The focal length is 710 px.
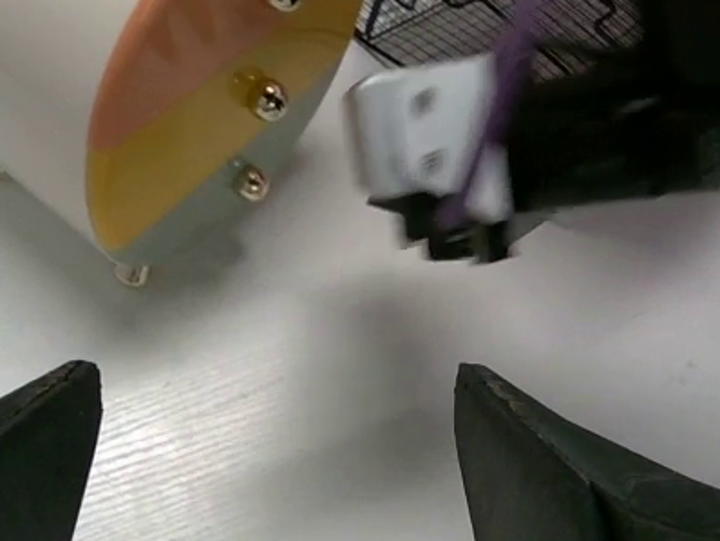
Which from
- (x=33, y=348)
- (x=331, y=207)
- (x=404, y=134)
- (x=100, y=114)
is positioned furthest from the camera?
(x=331, y=207)

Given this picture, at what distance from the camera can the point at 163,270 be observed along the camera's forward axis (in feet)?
1.55

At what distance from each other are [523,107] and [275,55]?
12.5cm

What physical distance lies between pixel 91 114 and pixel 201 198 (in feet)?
0.45

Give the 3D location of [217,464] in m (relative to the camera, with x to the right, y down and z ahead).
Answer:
(-0.086, 0.117, 0.419)

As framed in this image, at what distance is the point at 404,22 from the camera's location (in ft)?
2.11

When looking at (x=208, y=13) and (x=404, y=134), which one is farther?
(x=208, y=13)

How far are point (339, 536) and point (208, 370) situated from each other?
0.13 m

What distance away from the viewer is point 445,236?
0.30m

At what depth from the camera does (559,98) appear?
296mm

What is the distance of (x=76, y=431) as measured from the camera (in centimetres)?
13.2

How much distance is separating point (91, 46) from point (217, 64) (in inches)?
2.42

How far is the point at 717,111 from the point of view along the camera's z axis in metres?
0.27

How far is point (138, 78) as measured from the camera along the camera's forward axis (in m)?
0.28

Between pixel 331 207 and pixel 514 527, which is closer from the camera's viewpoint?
pixel 514 527

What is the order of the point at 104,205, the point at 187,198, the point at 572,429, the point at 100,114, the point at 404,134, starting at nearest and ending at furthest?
the point at 572,429 < the point at 404,134 < the point at 100,114 < the point at 104,205 < the point at 187,198

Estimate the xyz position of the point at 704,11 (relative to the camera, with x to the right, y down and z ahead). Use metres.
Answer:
(0.105, -0.079, 0.229)

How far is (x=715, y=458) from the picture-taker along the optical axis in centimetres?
50.6

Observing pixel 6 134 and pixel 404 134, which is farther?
pixel 6 134

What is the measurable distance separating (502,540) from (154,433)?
0.34 m

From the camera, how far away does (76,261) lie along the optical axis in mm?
460

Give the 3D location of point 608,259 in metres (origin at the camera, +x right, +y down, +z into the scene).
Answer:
(0.192, -0.008, 0.570)

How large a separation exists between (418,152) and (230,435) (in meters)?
0.26
